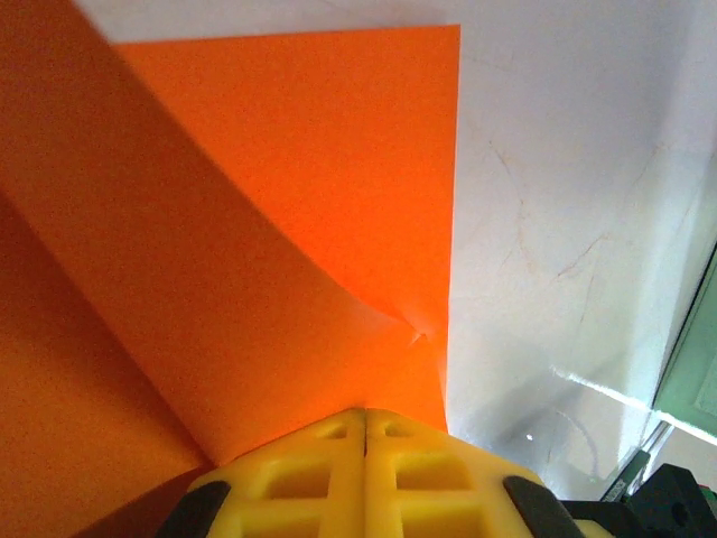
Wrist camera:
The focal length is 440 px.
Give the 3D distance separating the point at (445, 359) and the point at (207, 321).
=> Approximately 67 mm
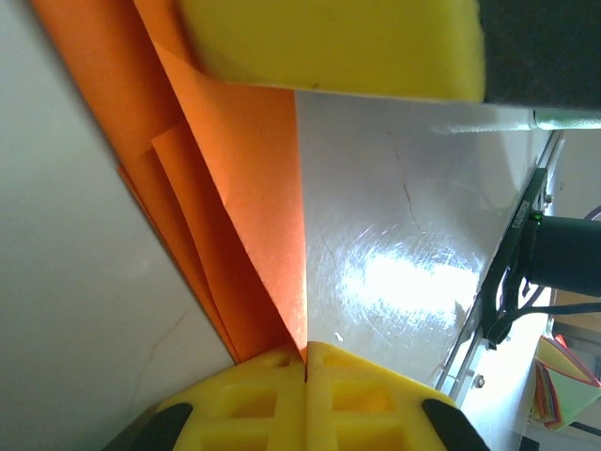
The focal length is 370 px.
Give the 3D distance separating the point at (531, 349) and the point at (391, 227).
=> Approximately 566 mm
